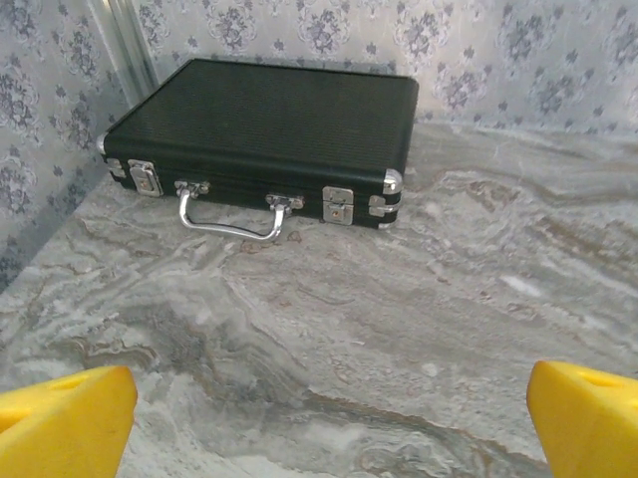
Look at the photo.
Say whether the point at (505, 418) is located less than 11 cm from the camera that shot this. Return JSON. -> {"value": false}
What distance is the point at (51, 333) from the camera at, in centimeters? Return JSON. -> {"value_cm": 30.3}
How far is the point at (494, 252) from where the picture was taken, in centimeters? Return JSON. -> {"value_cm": 35.0}
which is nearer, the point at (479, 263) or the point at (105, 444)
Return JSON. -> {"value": "point at (105, 444)"}
